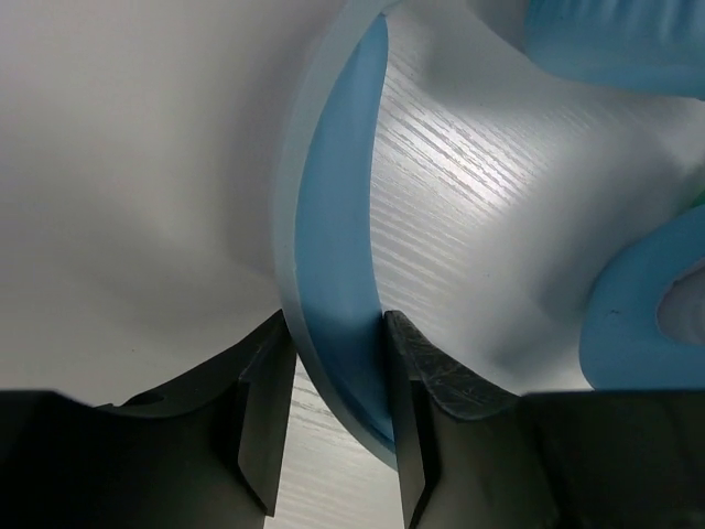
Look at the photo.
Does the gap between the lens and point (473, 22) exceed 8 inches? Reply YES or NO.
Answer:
NO
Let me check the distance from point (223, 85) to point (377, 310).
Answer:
9.1 centimeters
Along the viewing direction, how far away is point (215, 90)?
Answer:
13.5 centimeters
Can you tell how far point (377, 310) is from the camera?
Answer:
15.7 centimeters
